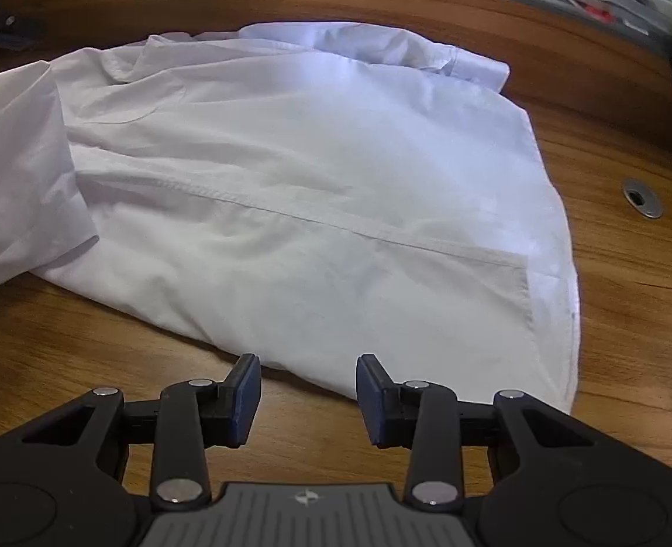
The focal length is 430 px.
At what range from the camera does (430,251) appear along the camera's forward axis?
34.2 centimetres

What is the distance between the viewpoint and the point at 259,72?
0.46m

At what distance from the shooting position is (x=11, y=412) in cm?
24.0

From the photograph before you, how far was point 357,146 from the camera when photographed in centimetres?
40.4

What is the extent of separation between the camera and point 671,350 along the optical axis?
31.2 centimetres

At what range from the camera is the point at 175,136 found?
0.39 meters

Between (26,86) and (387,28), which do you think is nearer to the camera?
(26,86)

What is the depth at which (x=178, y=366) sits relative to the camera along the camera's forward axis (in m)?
0.28

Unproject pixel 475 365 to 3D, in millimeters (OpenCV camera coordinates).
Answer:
(96, 63, 286)

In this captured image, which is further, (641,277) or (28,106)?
(641,277)

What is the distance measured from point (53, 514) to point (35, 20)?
0.79 metres

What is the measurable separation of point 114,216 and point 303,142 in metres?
0.19

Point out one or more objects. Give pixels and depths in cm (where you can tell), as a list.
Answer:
- white shirt [320,194]: 36.0 cm
- metal cable grommet [641,197]

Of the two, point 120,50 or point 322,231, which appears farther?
point 120,50

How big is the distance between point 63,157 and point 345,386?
11.10 inches

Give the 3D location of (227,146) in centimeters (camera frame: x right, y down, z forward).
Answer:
(-9.8, -11.6, 38.1)

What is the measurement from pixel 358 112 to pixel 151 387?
1.096ft

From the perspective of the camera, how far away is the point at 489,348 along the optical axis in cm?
29.3
